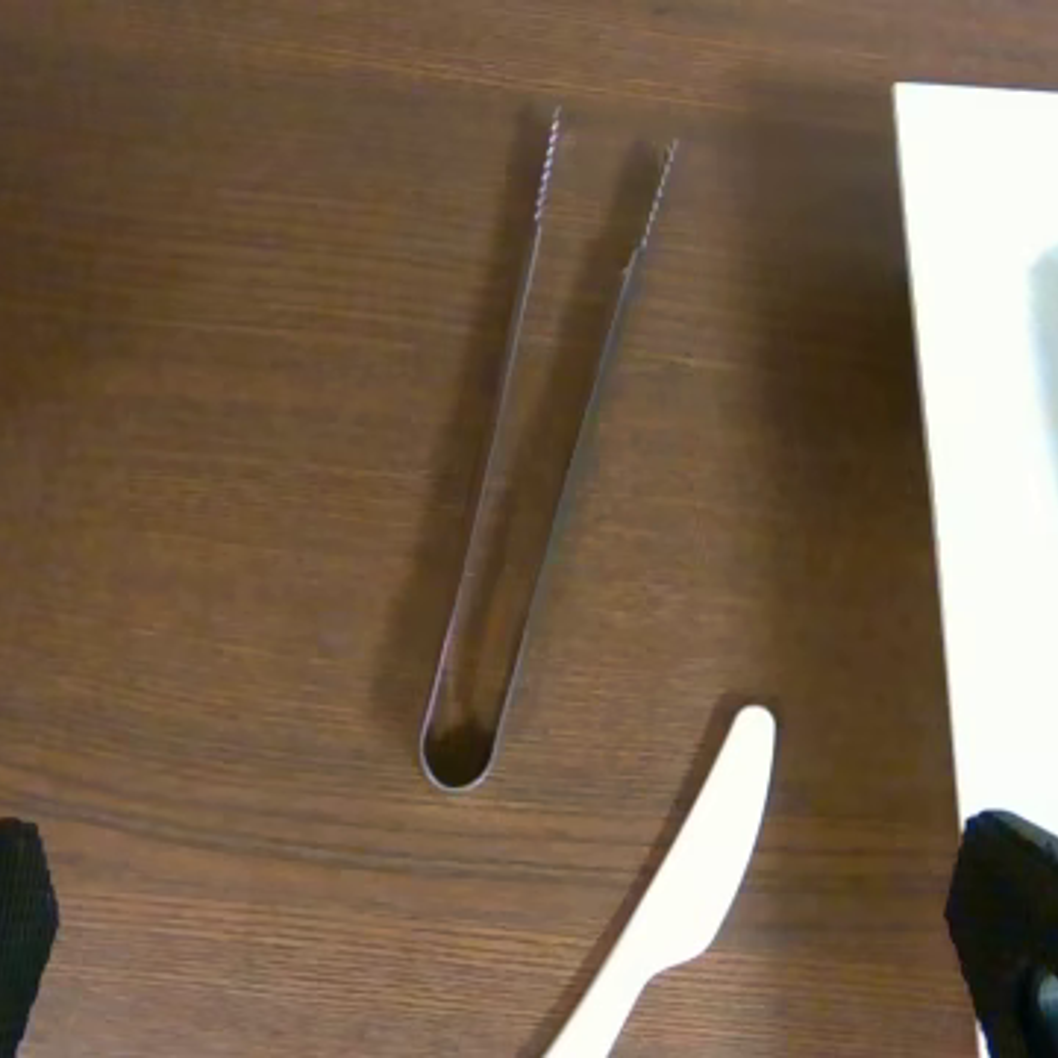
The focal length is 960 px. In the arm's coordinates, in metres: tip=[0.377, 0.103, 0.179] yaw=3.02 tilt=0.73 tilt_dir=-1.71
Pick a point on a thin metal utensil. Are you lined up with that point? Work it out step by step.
Thin metal utensil: at (456, 768)
Where the gripper would land, going straight down: (488, 823)
Offset right in the image ≈ -0.010 m
Offset up in the image ≈ 0.015 m
Image right, in the arm's axes = (cos(yaw), sin(yaw)) = (cos(3.02), sin(3.02)) = (-0.993, 0.121)
Image up, in the arm's axes = (-sin(yaw), cos(yaw)) = (-0.121, -0.993)
Move = offset right * image right + offset up * image up = -0.010 * (-0.993, 0.121) + 0.015 * (-0.121, -0.993) = (0.008, -0.016) m
Goal = tip + move = (0.377, 0.103) + (0.008, -0.016) = (0.385, 0.087) m
Length of the move = sqrt(0.008^2 + (-0.016)^2) = 0.018 m
Lined up (within 0.02 m)? 0.018 < 0.02, so yes
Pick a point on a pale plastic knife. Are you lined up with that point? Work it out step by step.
Pale plastic knife: at (677, 915)
Where the gripper would land, going straight down: (488, 823)
Offset right in the image ≈ 0.054 m
Offset up in the image ≈ -0.025 m
Image right, in the arm's axes = (cos(yaw), sin(yaw)) = (cos(3.02), sin(3.02)) = (-0.993, 0.121)
Image up, in the arm's axes = (-sin(yaw), cos(yaw)) = (-0.121, -0.993)
Move = offset right * image right + offset up * image up = 0.054 * (-0.993, 0.121) + (-0.025) * (-0.121, -0.993) = (-0.051, 0.031) m
Goal = tip + move = (0.377, 0.103) + (-0.051, 0.031) = (0.326, 0.134) m
Length of the move = sqrt((-0.051)^2 + 0.031^2) = 0.060 m
Lined up (within 0.02 m)? 0.060 >= 0.02, so no
